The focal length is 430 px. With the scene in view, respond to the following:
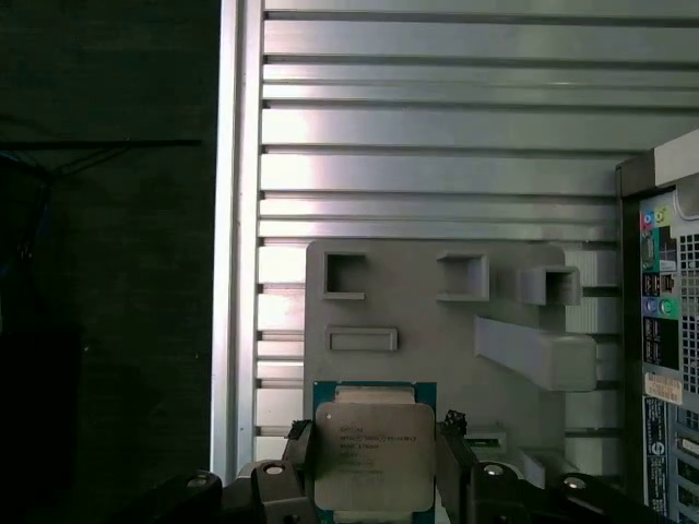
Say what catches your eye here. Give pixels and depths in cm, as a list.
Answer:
- cpu [374, 448]: 15.3 cm
- grey fixture [438, 360]: 35.8 cm
- slatted table [438, 142]: 37.2 cm

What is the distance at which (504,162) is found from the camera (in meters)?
0.371

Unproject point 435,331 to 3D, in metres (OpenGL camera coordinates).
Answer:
(0.072, -0.052, -0.359)

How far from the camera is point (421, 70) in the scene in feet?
1.227

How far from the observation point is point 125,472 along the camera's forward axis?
3.868 feet

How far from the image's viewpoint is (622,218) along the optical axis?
352 millimetres

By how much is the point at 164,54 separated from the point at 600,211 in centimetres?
126.5

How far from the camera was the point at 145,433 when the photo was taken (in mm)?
1181

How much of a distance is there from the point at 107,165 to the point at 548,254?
1242mm

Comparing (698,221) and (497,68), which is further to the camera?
(497,68)

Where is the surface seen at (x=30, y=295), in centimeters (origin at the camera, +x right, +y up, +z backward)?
(-88.6, -7.6, -119.2)

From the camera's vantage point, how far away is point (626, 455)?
0.350m

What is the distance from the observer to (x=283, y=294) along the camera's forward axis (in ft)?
1.205

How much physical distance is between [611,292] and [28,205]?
1327mm

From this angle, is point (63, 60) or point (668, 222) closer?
point (668, 222)

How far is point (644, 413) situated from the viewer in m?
0.345

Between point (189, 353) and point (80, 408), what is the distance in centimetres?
34.3
